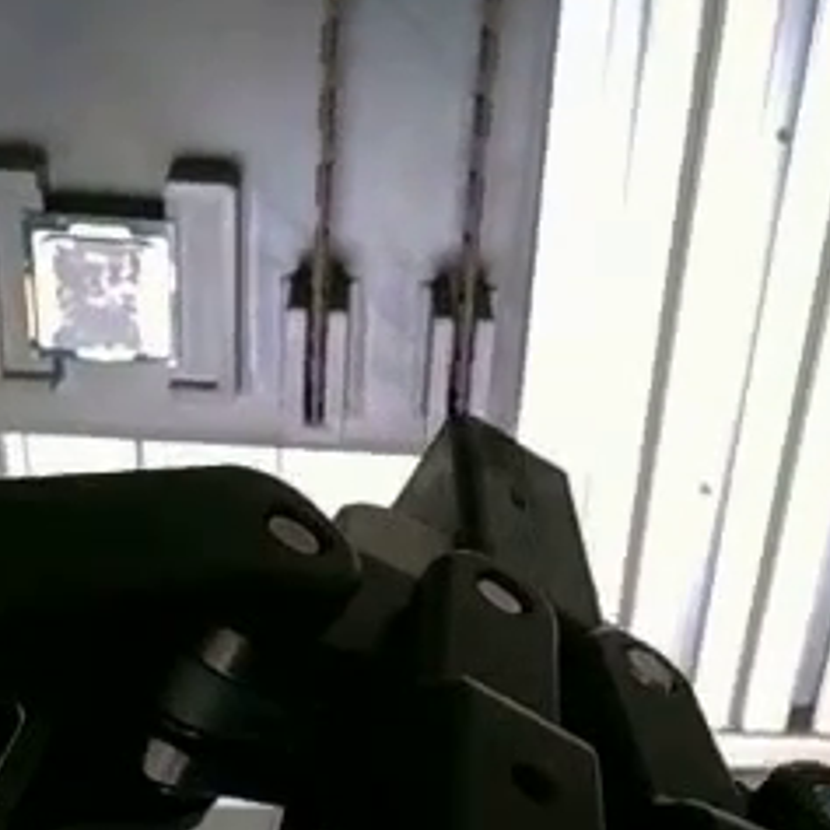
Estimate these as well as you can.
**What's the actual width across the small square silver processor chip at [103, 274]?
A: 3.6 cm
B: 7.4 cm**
A

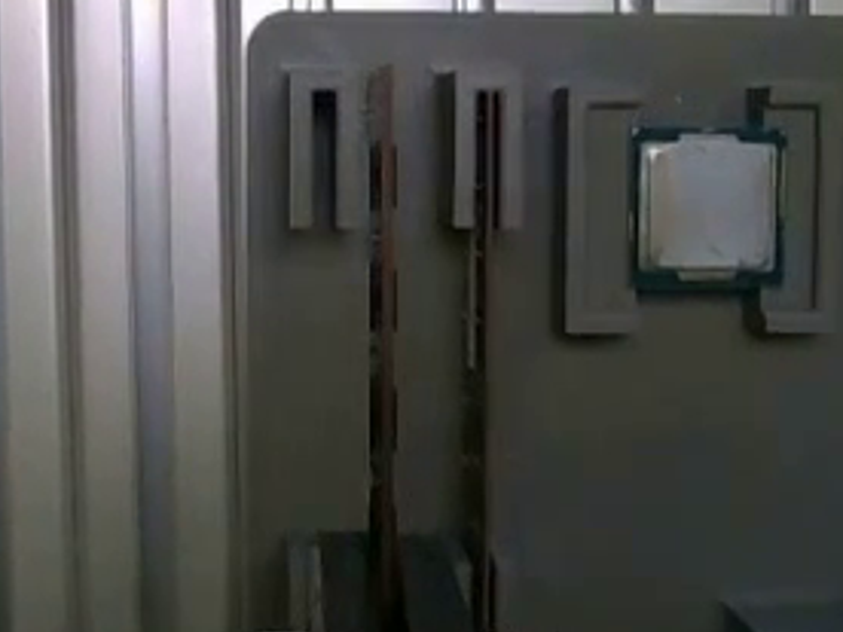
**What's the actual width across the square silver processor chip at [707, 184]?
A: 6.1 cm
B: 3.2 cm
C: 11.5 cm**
B

